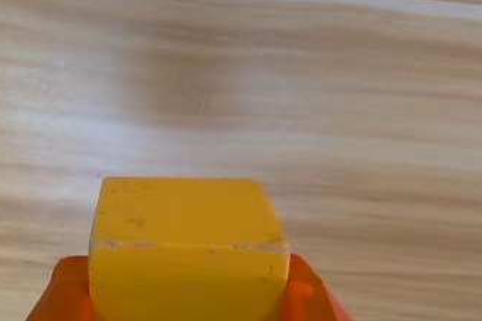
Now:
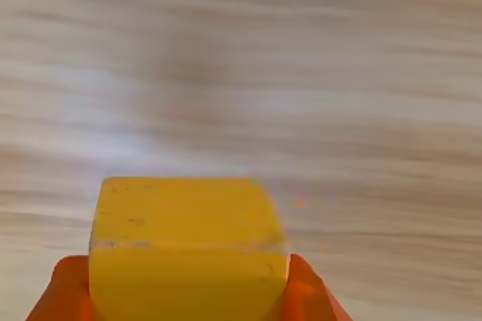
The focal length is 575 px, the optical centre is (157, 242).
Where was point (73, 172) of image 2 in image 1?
[21, 215]
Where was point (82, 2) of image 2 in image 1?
[22, 42]
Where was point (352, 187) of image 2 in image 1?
[309, 228]
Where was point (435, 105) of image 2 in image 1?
[393, 147]
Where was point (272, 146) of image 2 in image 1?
hidden
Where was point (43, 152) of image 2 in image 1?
out of view
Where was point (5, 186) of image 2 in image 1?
out of view
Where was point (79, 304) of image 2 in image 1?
on the gripper
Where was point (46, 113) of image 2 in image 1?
out of view
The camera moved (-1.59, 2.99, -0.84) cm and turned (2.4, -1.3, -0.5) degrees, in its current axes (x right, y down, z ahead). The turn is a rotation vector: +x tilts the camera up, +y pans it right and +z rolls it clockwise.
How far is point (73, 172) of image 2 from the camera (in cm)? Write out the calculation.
Same point in image 1: (21, 215)
Lens distortion: small
Corrected for the turn = (21, 215) rotated by (-2.4, 1.3, 0.5) degrees = (35, 238)
Disparity in y = 238 − 172 = 66 px
Pixels from centre = 238 − 242 = -4 px
Depth = (focal length × move down − pixels from centre × move ahead) ÷ disparity = (575 × 2.99 − (-4) × (-0.84)) ÷ 66 = (1719.25 − 3.36) ÷ 66 = 1715.89 ÷ 66 = 26.0 cm
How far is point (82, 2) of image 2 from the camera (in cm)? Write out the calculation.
Same point in image 1: (22, 42)
Lens distortion: small
Corrected for the turn = (22, 42) rotated by (-2.4, 1.3, 0.5) degrees = (39, 68)
Disparity in y = 68 − 2 = 66 px
Pixels from centre = 68 − 242 = -174 px
Depth = (focal length × move down − pixels from centre × move ahead) ÷ disparity = (575 × 2.99 − (-174) × (-0.84)) ÷ 66 = (1719.25 − 146.16) ÷ 66 = 1573.09 ÷ 66 = 23.8 cm
